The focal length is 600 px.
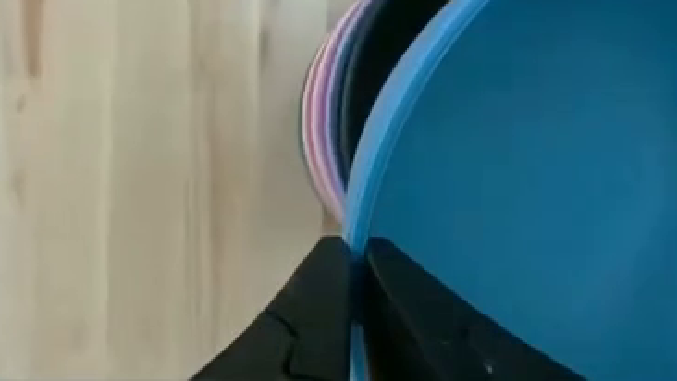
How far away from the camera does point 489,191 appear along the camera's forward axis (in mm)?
137

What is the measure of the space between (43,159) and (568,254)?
32.4 cm

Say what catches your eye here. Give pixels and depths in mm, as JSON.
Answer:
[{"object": "blue bowl", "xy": [639, 143], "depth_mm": 146}]

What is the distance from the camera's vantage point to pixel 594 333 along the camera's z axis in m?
0.151

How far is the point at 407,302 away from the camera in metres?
0.080

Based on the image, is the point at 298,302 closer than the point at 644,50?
Yes

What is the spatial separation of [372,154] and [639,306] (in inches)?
3.75

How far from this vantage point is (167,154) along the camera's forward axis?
1.238 feet

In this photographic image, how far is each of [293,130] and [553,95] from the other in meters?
0.270

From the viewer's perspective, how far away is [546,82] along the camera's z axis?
0.132 m

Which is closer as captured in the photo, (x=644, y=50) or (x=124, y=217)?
(x=644, y=50)

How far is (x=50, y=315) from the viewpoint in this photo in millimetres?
368

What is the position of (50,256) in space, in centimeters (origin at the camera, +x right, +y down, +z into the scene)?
(-18.0, 4.1, 36.6)

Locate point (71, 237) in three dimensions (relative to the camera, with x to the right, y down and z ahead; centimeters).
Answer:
(-16.8, 2.9, 36.8)

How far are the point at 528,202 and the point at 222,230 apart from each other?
273 millimetres

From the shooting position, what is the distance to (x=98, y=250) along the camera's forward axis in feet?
1.219

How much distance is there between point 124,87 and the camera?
14.60 inches
